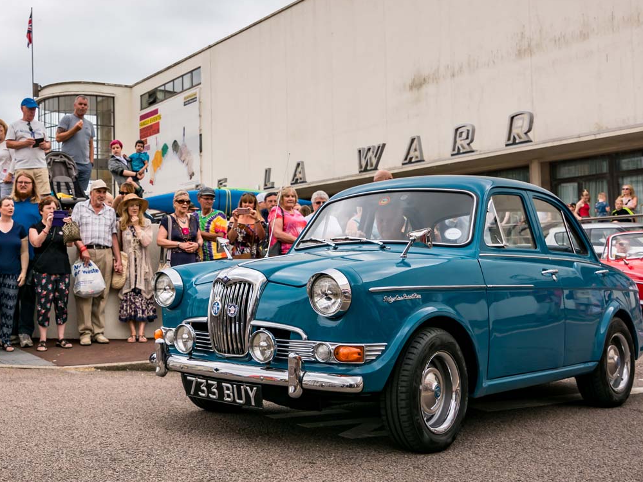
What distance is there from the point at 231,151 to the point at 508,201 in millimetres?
33467

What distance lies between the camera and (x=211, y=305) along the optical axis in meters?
5.16

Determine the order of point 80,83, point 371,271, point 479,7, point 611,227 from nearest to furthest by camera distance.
point 371,271 → point 611,227 → point 479,7 → point 80,83

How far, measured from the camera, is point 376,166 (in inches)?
1136

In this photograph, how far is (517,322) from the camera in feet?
17.9

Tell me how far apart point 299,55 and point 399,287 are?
1148 inches

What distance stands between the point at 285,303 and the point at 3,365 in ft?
16.9

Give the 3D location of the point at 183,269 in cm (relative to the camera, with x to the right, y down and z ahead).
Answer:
(-101, 21, 578)

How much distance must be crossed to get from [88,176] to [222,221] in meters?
4.96

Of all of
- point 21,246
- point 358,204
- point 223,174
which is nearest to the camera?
point 358,204

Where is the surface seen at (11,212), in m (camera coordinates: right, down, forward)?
(-3.80, -0.36, 9.64)

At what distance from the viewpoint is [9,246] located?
9543mm

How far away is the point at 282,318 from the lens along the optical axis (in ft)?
15.6

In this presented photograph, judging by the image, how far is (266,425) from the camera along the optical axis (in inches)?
224

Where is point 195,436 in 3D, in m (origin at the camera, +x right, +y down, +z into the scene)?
(-0.84, 1.30, 5.25)

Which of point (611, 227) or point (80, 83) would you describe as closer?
point (611, 227)

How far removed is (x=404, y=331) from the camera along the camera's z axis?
465cm

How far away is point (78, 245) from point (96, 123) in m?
45.9

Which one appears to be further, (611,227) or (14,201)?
(611,227)

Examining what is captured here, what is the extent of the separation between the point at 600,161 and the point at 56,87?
43471mm

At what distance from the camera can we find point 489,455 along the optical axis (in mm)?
4836

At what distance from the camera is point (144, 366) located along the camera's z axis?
8606 millimetres
